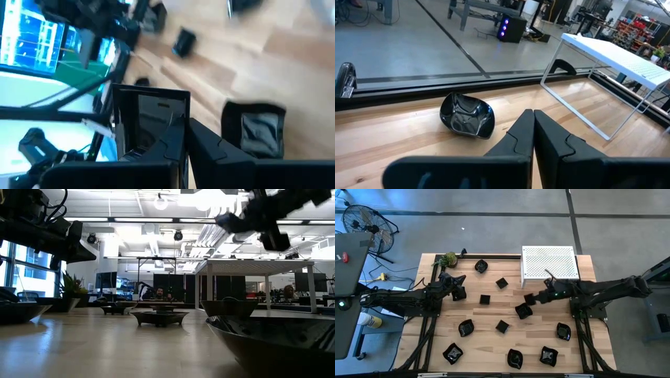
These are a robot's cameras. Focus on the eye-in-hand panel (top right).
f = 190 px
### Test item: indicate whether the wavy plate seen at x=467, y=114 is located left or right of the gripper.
left

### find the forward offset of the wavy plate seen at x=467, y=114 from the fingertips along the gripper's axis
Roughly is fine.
7 inches

